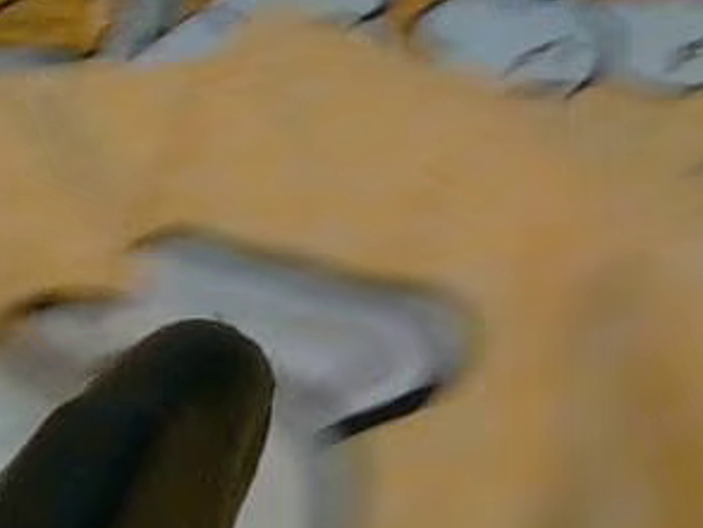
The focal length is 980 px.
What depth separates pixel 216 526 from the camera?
9.2 cm

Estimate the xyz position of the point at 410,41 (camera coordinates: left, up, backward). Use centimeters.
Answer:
(-3.0, 11.0, -48.2)

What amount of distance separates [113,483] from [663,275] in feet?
0.621

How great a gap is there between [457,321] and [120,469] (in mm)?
181

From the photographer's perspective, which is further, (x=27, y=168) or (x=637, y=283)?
(x=27, y=168)

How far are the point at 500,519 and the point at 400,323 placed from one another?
59 millimetres

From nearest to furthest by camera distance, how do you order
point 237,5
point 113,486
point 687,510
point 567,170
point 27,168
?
point 113,486, point 687,510, point 567,170, point 27,168, point 237,5

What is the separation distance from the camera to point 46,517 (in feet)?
0.221

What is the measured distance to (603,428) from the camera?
0.740 feet

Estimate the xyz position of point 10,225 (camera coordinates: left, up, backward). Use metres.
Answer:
(0.107, 0.012, -0.326)

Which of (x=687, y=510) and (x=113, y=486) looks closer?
(x=113, y=486)

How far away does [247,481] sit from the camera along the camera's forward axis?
10.6 centimetres

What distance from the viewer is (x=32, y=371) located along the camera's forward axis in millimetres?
302

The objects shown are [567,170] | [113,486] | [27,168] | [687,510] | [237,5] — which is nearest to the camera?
[113,486]

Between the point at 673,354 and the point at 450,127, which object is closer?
the point at 673,354

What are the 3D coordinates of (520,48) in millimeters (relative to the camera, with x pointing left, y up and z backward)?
(-83, 106, -470)

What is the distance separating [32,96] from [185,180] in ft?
0.343

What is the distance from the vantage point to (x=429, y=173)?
282mm

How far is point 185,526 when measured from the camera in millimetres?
82

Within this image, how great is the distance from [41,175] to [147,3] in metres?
0.222

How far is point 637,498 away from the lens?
22.1 cm

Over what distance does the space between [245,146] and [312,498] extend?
12.4 centimetres

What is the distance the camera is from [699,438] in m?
0.218
